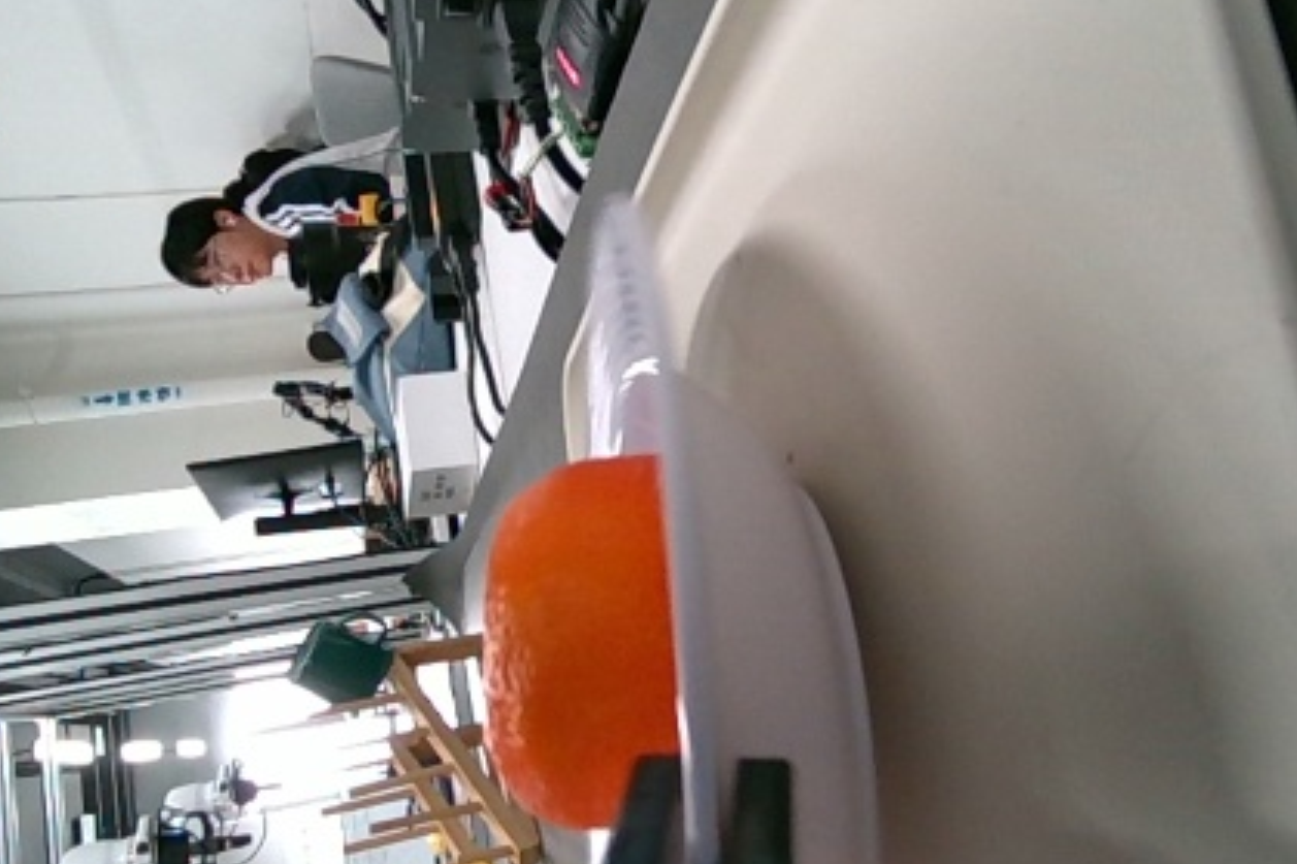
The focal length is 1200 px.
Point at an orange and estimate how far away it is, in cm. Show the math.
Location: (583, 639)
Edge pixels: (570, 465), (588, 827)
Size in the image = √((588 − 570)² + (827 − 465)²) = 362 px
True size ≈ 6.1 cm
Distance from the camera = focal length × true size / size in the image = 1200 × 6.1 / 362 = 20.2 cm
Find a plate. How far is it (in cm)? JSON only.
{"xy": [769, 574], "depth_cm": 16.9}
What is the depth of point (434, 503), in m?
1.19
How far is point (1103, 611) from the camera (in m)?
0.14
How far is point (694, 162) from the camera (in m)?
0.27
